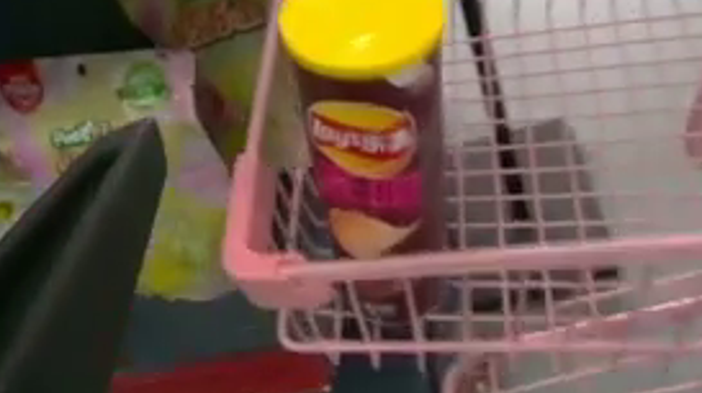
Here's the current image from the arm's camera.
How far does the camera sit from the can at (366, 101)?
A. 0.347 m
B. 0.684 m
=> A
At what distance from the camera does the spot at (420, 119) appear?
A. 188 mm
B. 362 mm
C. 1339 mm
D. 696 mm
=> B
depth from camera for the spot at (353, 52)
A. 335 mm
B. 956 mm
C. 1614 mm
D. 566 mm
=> A
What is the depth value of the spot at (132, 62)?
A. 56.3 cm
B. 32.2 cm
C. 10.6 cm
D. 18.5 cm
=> A
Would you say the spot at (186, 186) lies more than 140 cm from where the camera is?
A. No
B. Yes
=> A
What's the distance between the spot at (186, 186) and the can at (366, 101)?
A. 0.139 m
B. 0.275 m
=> B
